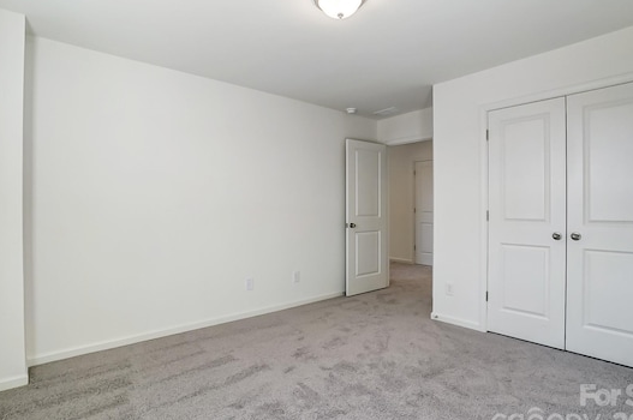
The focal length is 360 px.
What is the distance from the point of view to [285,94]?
4.06 meters

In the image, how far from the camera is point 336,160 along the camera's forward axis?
4.74 meters

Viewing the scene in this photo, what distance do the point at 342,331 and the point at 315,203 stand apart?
1692 millimetres

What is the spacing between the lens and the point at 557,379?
2.43 m

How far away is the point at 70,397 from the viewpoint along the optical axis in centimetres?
226

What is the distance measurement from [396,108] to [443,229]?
180cm

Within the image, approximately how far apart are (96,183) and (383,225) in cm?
354

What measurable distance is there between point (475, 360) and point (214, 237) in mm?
2572

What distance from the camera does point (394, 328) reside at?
3.47m

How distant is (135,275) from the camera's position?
10.4ft

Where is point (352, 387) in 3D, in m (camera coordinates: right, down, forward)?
(0.24, 1.15, 2.35)

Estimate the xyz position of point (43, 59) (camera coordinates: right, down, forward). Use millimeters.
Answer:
(-2088, -1157, 2716)

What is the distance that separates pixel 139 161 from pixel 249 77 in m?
1.31

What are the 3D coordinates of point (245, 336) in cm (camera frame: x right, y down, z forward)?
(-64, 115, 328)

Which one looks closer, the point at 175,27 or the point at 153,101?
the point at 175,27

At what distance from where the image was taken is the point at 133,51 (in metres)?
2.92

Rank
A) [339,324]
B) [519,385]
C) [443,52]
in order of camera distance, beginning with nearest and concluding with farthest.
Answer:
1. [519,385]
2. [443,52]
3. [339,324]

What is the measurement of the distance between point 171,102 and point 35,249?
163 centimetres

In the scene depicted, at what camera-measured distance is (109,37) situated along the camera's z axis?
268 cm

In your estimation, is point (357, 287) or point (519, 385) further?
point (357, 287)

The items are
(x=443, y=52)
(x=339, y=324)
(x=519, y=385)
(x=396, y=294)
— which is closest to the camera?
(x=519, y=385)

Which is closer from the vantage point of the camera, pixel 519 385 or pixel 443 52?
pixel 519 385

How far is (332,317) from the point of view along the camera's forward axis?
3.83 meters
